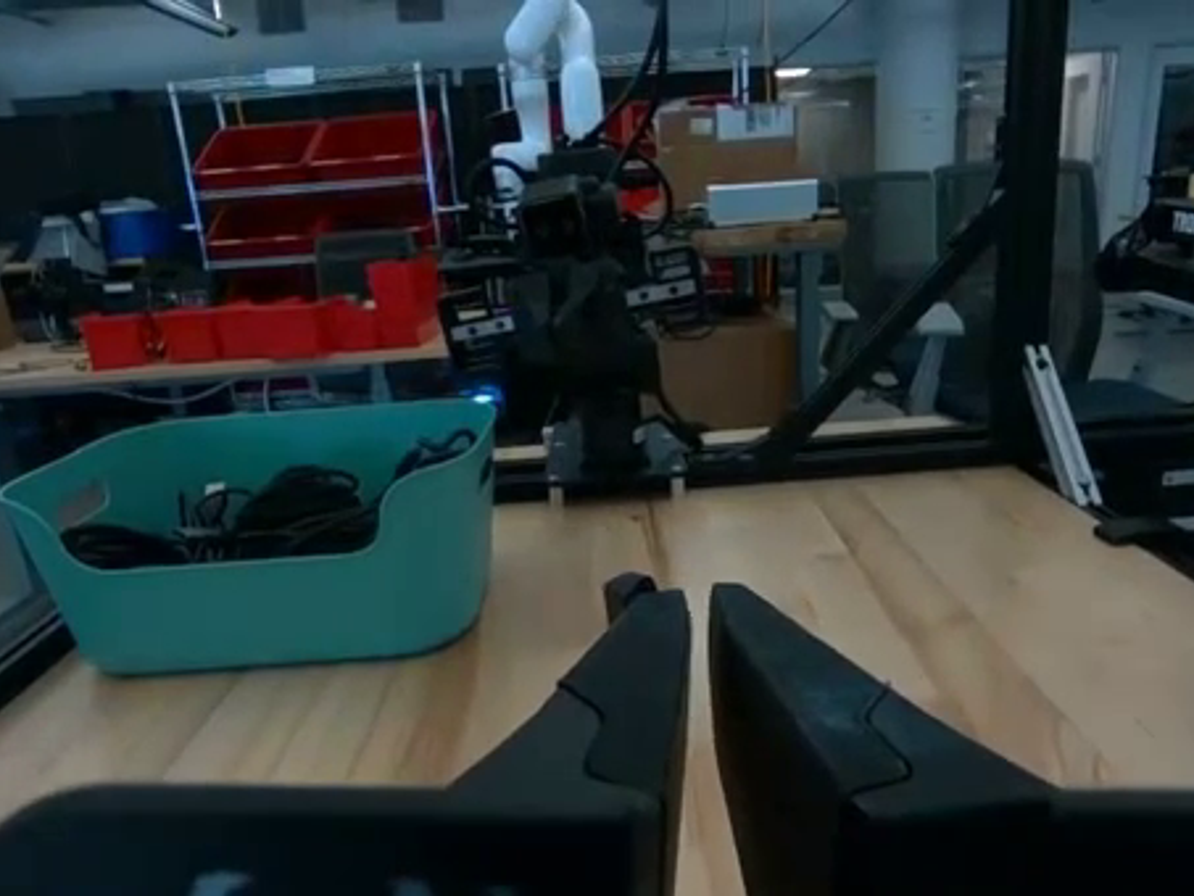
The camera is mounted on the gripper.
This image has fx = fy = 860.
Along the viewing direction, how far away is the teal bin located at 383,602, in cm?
Close to 49.0 cm.
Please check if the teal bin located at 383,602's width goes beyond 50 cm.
no
